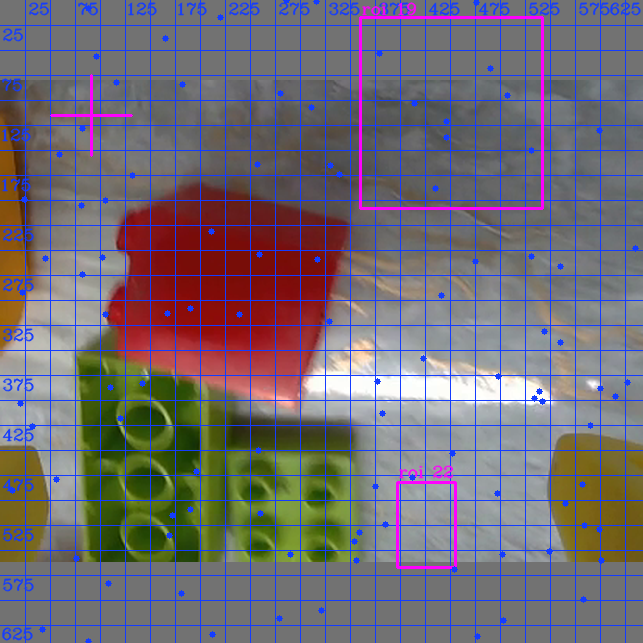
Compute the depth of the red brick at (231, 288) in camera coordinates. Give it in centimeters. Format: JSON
{"answer_cm": 11.2}
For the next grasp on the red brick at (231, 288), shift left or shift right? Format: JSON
{"answer": "left"}
